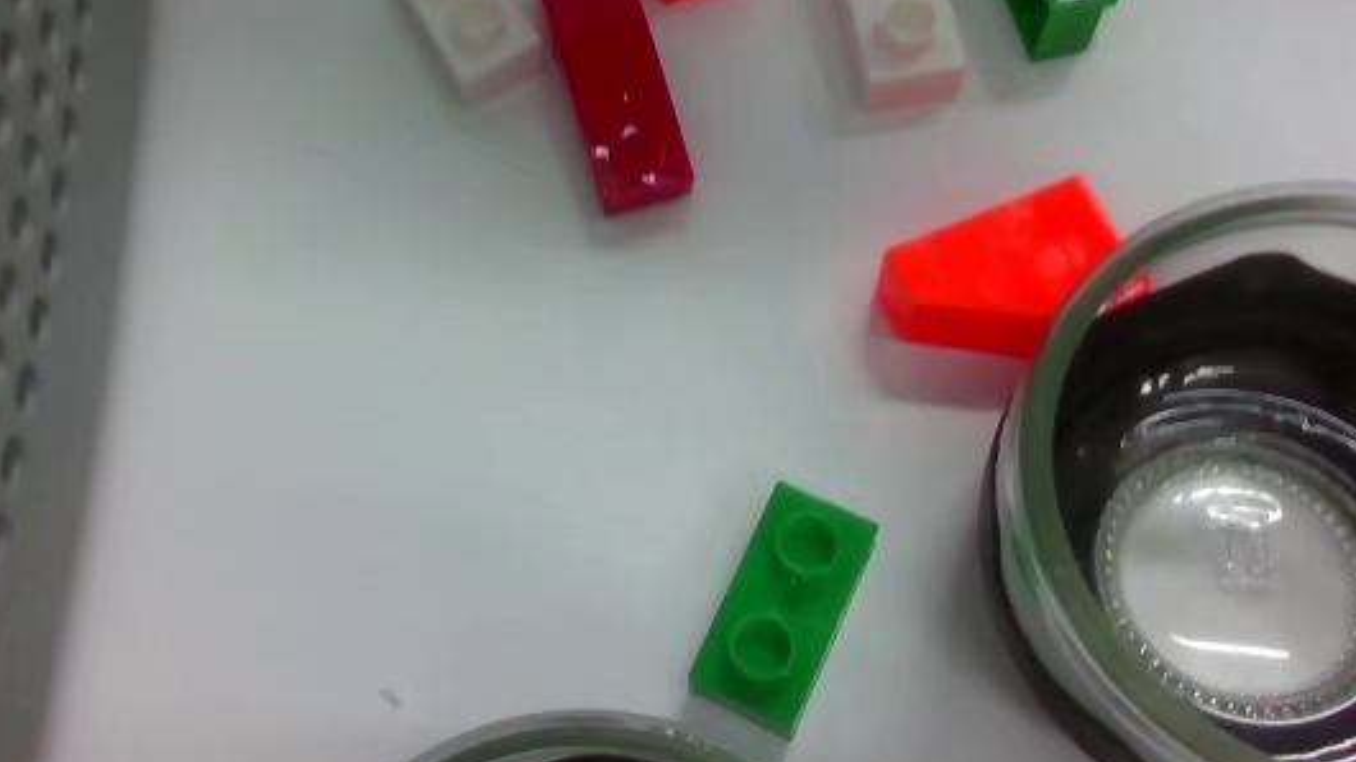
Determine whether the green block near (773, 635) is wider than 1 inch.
No
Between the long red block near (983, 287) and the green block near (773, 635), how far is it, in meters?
0.059 meters
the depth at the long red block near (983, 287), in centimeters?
22.6 centimeters
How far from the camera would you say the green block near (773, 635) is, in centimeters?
21.1 centimeters
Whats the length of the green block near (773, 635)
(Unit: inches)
1.2 inches
